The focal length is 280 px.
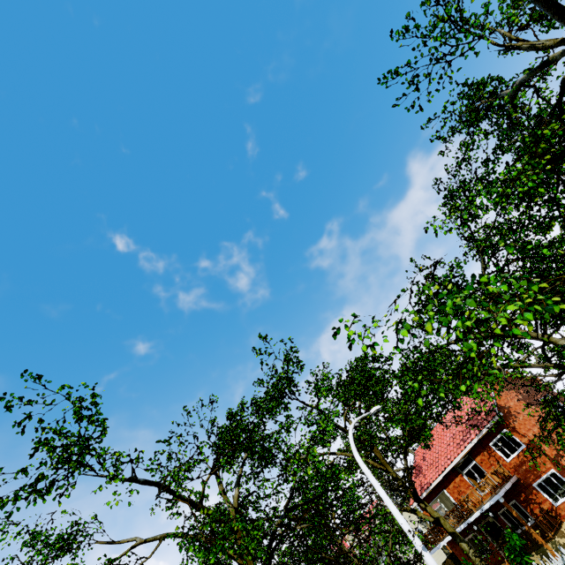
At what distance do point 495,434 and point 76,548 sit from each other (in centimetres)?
2632

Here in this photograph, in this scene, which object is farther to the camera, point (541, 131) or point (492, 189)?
point (541, 131)

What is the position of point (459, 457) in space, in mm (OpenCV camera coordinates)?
(14293, 14151, 22812)

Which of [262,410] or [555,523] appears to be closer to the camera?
[262,410]

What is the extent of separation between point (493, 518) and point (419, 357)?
20562 mm

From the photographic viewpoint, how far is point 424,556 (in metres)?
7.46

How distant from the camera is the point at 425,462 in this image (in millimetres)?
28188

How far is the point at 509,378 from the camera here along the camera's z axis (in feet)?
84.5

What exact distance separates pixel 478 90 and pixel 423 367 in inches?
474

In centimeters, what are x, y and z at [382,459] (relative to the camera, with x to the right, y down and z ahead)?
(647, 1142, 1823)

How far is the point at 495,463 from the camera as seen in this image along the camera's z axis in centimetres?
2127

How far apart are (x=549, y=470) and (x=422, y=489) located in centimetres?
1075

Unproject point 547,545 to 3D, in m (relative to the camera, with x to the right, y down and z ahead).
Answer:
(15.80, 15.64, 16.83)

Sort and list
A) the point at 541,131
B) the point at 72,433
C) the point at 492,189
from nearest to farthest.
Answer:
1. the point at 492,189
2. the point at 541,131
3. the point at 72,433

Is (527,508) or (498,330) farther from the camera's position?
(527,508)

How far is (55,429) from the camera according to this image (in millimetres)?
8922

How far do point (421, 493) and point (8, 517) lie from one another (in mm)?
29712

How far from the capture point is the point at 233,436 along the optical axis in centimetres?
1372

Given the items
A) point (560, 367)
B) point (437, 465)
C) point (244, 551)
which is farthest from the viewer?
point (437, 465)

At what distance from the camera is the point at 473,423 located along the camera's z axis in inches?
896

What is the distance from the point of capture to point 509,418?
825 inches

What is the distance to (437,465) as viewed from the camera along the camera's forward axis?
25.3 meters

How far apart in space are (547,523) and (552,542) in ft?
3.43
